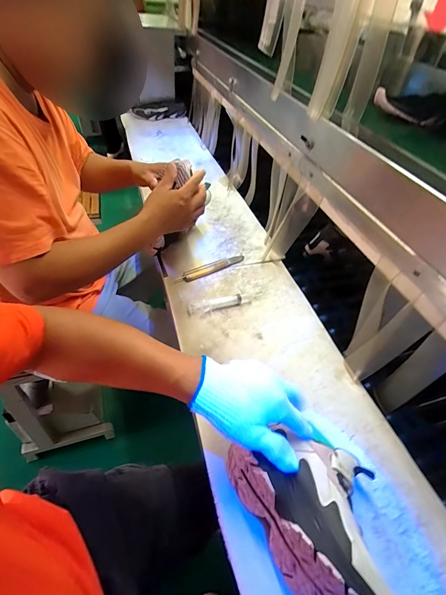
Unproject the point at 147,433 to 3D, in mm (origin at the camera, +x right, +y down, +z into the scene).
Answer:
(-285, 513, 1199)

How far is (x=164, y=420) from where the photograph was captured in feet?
3.90

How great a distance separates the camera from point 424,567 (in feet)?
1.29

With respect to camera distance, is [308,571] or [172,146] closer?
[308,571]

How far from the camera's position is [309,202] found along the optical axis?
659mm

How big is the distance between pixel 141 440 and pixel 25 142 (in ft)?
3.45

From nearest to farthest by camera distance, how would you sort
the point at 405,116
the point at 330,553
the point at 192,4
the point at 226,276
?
1. the point at 330,553
2. the point at 405,116
3. the point at 226,276
4. the point at 192,4

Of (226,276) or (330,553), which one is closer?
(330,553)

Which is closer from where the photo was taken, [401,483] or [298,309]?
[401,483]

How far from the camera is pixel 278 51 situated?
73.7 centimetres

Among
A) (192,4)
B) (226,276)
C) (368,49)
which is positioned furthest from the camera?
(192,4)

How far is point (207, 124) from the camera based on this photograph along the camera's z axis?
1274 mm

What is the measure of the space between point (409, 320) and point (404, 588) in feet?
1.08

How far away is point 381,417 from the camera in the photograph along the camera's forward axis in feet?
1.75

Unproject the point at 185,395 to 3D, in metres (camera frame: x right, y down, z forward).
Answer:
(-0.045, 0.117, 0.380)

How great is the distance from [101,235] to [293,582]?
55.7cm

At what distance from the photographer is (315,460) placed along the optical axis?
413 millimetres

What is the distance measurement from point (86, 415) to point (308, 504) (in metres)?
0.92

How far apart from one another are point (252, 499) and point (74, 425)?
2.906 ft

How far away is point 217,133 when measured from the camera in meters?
1.26

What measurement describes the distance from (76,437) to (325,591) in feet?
3.29

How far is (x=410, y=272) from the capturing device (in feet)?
1.47

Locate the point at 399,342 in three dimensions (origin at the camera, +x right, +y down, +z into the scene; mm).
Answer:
(275, 70, 495)
